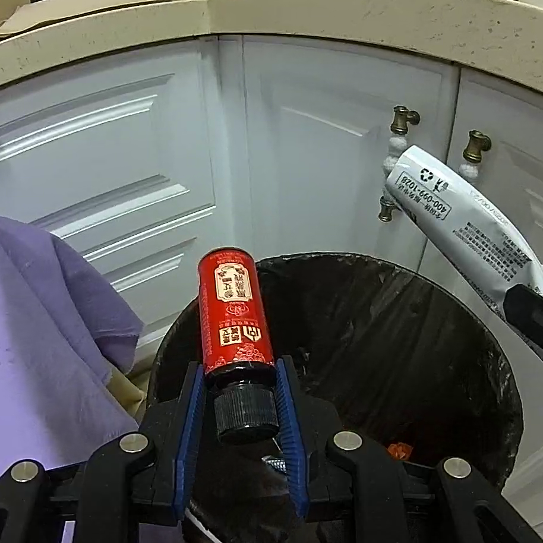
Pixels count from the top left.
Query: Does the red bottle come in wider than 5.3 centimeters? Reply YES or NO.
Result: NO
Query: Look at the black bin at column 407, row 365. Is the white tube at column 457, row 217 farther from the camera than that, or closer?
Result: Closer
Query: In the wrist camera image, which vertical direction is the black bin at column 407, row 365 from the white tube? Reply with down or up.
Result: Down
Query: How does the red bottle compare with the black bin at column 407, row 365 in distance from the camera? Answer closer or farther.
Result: Closer
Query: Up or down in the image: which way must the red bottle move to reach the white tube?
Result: Up
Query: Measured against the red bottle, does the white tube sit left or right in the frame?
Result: Right
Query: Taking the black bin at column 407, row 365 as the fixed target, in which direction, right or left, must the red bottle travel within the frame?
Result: Right
